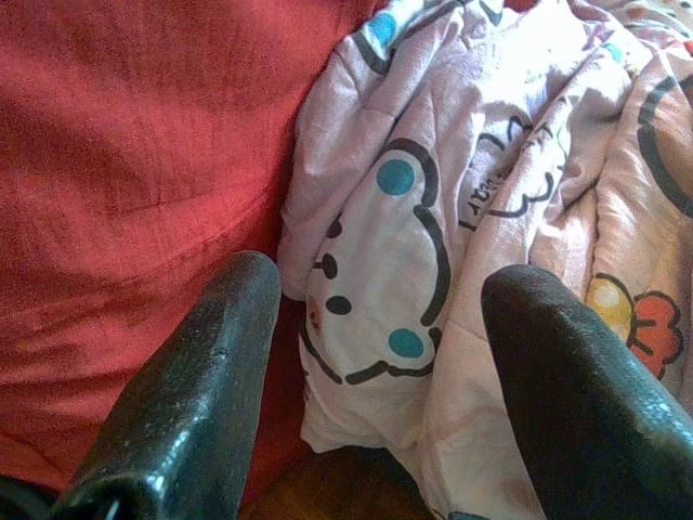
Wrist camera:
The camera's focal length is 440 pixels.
[INFO] estimated depth of the spot at pixel (659, 244) (cm): 28.7
[INFO] straight-line distance the spot at pixel (243, 438) to the spot at pixel (104, 343) (cm): 23.9
[INFO] camera-nearest of the spot at pixel (104, 343) and the spot at pixel (105, 168): spot at pixel (105, 168)
[INFO] farther from lens, the spot at pixel (243, 438) or the spot at pixel (247, 155): spot at pixel (247, 155)
[INFO] range to the spot at pixel (379, 301) (cm): 34.5
